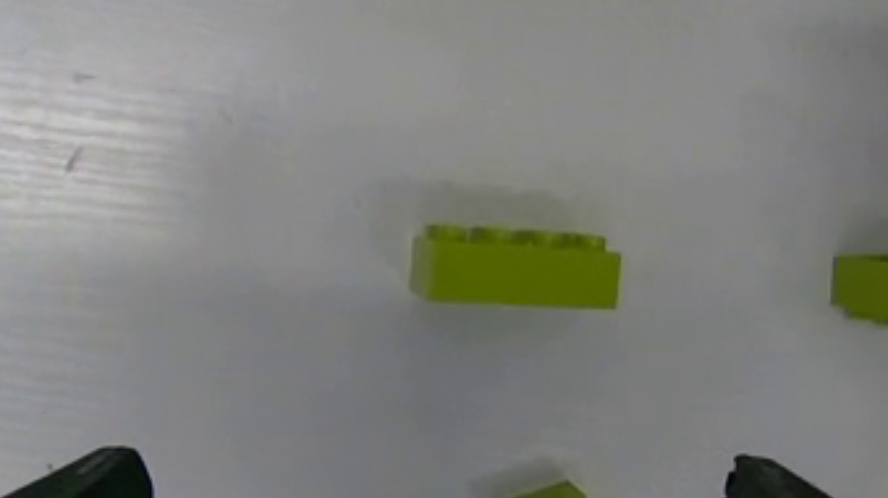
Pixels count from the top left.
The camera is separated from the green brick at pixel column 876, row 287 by 36.8 cm.
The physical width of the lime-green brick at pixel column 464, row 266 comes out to 2.6 cm.
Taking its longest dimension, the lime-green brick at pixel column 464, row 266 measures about 6.8 cm.
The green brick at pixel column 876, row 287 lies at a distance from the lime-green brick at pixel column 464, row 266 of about 15.4 cm.
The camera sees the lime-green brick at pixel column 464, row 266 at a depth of 32.4 cm.
